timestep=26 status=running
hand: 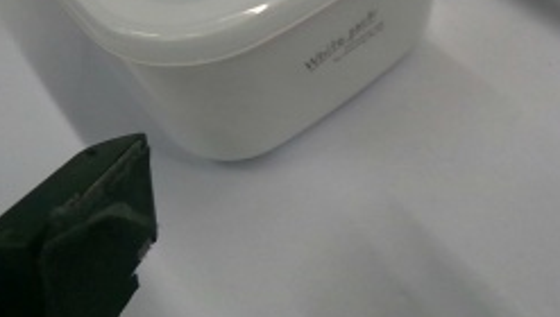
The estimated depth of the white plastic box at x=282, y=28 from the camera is 11 centimetres.
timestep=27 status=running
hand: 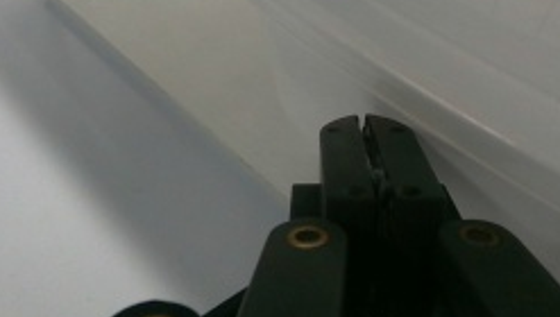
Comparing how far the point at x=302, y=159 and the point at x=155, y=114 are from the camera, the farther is the point at x=155, y=114.
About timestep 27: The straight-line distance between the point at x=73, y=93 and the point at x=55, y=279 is 8 centimetres.
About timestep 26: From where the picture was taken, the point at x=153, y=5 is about 11 centimetres away.
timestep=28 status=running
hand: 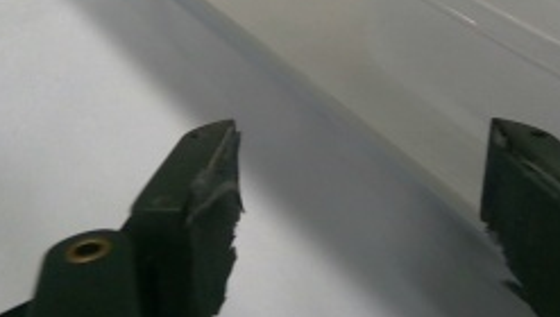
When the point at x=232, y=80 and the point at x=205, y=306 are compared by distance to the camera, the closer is the point at x=205, y=306.
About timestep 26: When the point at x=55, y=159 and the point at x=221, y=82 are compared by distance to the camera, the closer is the point at x=221, y=82.
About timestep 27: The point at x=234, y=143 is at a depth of 16 centimetres.
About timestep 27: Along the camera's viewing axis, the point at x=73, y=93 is 20 centimetres out.
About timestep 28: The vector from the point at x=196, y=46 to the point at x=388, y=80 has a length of 10 centimetres.
